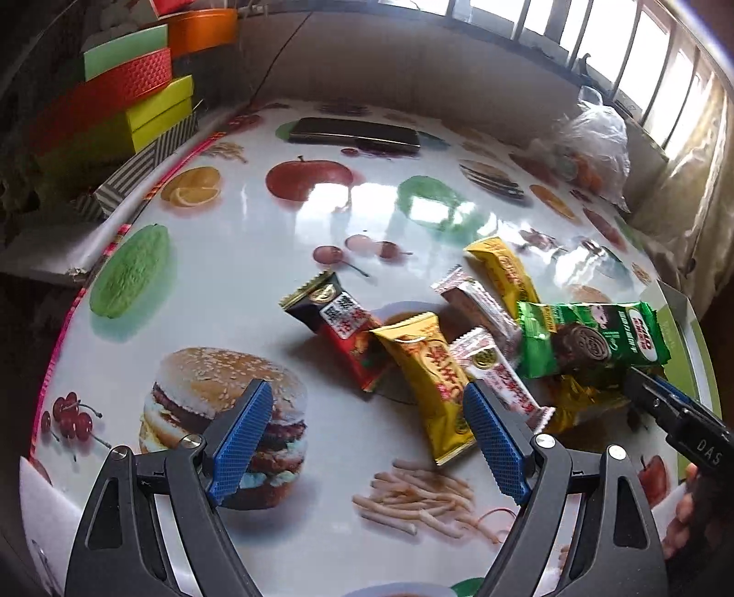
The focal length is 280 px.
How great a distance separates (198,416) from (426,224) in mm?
210

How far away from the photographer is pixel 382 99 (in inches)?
16.47

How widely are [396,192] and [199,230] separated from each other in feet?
0.565

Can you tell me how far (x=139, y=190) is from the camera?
0.218m

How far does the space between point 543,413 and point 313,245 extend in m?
0.179

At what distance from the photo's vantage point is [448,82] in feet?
1.261

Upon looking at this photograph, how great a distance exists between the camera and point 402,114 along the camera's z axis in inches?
15.97

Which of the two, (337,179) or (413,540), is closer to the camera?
(413,540)

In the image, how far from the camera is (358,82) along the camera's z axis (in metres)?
0.392

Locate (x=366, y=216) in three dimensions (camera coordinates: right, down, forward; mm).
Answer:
(1, -74, 216)

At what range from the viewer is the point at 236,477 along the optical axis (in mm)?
71

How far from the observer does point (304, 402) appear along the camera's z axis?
13.2cm

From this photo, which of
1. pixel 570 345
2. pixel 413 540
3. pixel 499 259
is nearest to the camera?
pixel 413 540

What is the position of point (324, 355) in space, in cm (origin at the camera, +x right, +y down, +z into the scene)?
(-2.2, 2.4, 14.7)

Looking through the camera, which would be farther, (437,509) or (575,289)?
(575,289)

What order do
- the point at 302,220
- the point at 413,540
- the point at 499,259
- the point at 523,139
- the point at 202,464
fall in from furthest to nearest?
the point at 523,139 → the point at 302,220 → the point at 499,259 → the point at 413,540 → the point at 202,464

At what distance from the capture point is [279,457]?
0.115 meters

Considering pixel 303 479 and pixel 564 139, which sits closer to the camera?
pixel 303 479

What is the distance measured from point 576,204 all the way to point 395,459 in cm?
45.3

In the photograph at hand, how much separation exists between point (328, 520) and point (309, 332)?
9.9cm

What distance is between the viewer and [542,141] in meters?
0.370

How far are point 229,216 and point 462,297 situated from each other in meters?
0.182

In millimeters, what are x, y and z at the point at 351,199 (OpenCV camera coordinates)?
(-12, -92, 227)
